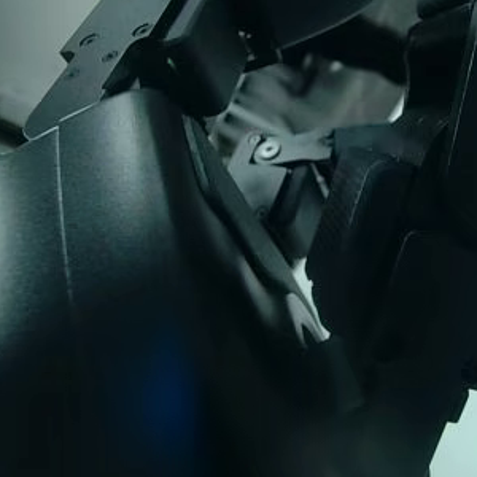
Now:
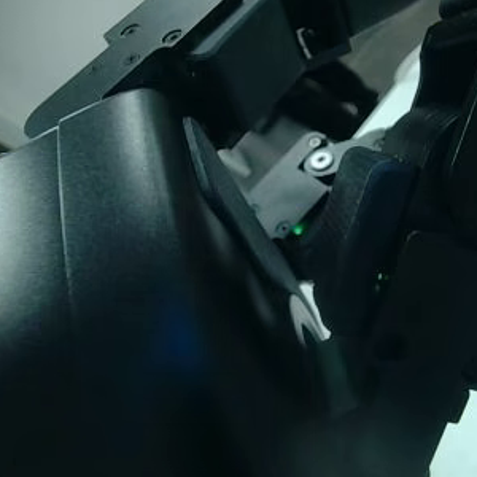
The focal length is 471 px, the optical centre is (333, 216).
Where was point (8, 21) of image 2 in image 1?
[41, 19]
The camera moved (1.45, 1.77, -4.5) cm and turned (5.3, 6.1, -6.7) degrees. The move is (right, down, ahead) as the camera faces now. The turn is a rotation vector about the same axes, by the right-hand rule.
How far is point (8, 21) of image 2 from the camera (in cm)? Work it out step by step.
In image 1: (41, 19)
Lens distortion: small
Corrected for the turn = (41, 19) rotated by (-5.3, -6.1, 6.7) degrees = (4, 20)
Parallax in x = 4 − 8 = -4 px, too small to triangulate
Depth ≈ 301.7 cm
